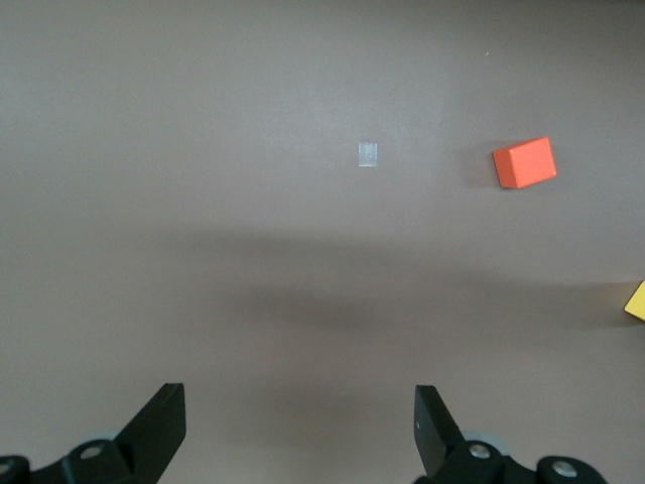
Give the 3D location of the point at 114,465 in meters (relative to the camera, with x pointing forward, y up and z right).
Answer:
(0.100, -0.057, -0.055)

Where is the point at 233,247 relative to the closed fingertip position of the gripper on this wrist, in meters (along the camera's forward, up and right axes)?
(0.366, 0.061, -0.115)

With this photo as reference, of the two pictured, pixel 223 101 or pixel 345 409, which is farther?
pixel 345 409

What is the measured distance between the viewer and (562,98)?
498mm

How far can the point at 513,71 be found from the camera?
492 millimetres

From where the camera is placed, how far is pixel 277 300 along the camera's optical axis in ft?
1.79

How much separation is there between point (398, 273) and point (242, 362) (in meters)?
0.26

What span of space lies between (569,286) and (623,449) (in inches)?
11.08

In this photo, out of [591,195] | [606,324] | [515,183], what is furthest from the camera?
[606,324]

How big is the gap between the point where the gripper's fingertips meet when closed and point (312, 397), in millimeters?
439

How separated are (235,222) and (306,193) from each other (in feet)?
0.34

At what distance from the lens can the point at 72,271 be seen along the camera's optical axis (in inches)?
21.03

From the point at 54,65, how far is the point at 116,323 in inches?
13.54

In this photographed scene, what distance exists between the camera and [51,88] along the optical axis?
0.49 m

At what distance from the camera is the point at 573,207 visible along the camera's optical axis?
0.52 m

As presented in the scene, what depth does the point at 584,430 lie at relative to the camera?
0.59m

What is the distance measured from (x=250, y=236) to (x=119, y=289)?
20.0 cm

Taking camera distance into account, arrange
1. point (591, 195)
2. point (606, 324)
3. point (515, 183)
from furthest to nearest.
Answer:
point (606, 324) > point (591, 195) > point (515, 183)

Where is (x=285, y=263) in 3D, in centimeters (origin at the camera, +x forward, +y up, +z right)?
(53.5, -2.4, -5.5)

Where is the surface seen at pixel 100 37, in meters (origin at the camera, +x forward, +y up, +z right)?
(0.479, 0.258, -0.279)

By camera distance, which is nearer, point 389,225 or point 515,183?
point 515,183

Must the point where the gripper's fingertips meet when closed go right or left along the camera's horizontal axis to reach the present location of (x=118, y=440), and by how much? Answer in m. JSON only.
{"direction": "left", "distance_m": 0.052}

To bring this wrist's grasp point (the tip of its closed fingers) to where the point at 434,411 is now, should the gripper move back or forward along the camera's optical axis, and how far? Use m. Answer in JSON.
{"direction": "back", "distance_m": 0.039}

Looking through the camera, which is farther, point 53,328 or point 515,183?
point 53,328

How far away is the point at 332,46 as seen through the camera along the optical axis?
48.4 centimetres

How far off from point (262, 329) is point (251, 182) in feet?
0.67

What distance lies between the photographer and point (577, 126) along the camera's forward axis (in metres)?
0.50
